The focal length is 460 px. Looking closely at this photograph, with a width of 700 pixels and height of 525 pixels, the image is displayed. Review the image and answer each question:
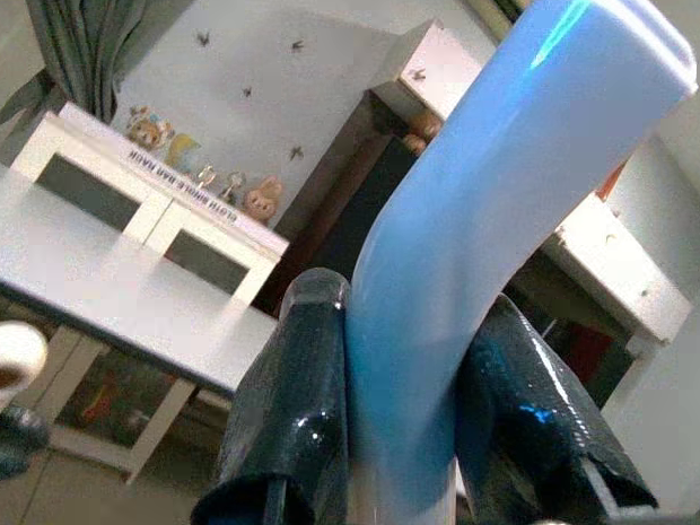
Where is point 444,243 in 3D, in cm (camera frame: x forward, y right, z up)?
(6.3, 1.3, 0.3)

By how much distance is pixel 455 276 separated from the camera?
65 millimetres

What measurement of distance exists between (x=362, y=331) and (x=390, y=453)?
0.068 ft

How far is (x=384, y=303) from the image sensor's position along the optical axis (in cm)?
6.8

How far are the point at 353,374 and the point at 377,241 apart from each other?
0.069ft

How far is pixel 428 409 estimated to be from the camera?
7.2 centimetres

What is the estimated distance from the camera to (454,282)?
2.56 inches

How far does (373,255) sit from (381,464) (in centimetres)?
3.4

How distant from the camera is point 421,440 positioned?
7.3 cm

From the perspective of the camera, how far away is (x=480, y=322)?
2.69 inches

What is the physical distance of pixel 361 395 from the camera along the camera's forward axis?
2.83 inches

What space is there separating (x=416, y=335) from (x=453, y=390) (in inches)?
0.44

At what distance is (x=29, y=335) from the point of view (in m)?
0.216

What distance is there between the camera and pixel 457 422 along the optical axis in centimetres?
7.1

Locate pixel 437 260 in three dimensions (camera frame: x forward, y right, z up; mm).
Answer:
(64, 12, 0)

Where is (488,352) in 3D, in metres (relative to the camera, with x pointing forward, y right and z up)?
(0.063, 0.019, -0.012)
